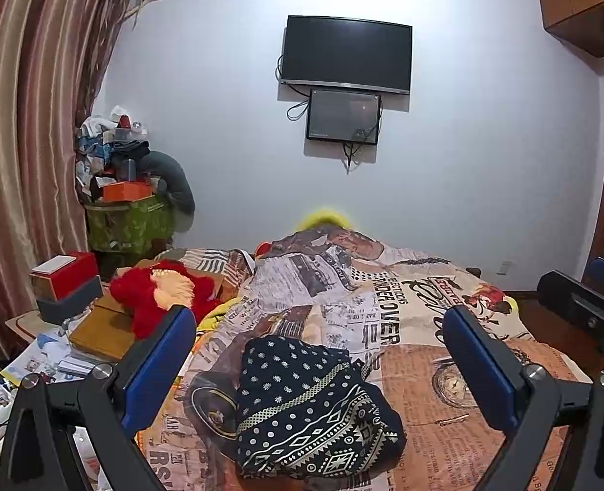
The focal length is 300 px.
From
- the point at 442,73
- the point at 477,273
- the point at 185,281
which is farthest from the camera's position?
the point at 442,73

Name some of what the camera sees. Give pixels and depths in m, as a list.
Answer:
- dark navy garment (309, 412): 0.363 m
- red plush toy (162, 294): 0.679 m
- TV (348, 47): 1.418 m
- bed (426, 347): 0.564 m
- cluttered green stand (130, 220): 1.451 m

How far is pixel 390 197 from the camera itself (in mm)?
1733

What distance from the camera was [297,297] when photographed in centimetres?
81.4

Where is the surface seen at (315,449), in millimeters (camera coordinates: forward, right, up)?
(306, 12, -250)

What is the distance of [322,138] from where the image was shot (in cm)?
160.0

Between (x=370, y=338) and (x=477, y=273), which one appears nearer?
(x=370, y=338)

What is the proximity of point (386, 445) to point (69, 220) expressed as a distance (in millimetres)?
1862

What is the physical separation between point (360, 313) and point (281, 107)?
1.39 metres

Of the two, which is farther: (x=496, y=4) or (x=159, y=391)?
(x=496, y=4)

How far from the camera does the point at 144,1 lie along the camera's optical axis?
1445mm

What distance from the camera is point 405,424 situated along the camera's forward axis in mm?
367

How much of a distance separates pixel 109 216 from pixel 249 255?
0.92m

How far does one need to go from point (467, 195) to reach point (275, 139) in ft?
4.09

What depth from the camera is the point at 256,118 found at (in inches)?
65.59

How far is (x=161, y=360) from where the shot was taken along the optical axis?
89 millimetres

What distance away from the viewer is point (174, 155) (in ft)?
5.83

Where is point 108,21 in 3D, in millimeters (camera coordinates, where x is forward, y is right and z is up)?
(1319, -1407, 1513)
